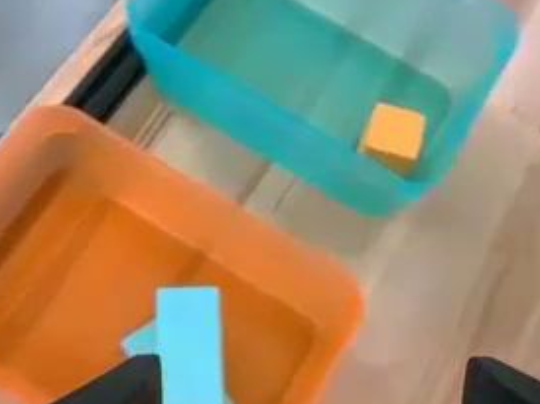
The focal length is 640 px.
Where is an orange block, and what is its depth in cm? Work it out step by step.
Location: (391, 142)
Edge pixels: (368, 127), (421, 148)
Apparent span = √((421 - 368)² + (148 - 127)²) = 57 px
Physical span ≈ 3.2 cm
Distance = focal length × physical span / apparent span = 640 × 3.2 / 57 = 35.9 cm
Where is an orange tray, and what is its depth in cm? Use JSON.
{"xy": [75, 225], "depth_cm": 35.6}
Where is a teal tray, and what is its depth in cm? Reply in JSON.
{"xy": [298, 26], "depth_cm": 40.9}
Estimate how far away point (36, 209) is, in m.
0.352
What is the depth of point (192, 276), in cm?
35.3
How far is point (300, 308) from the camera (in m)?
0.351
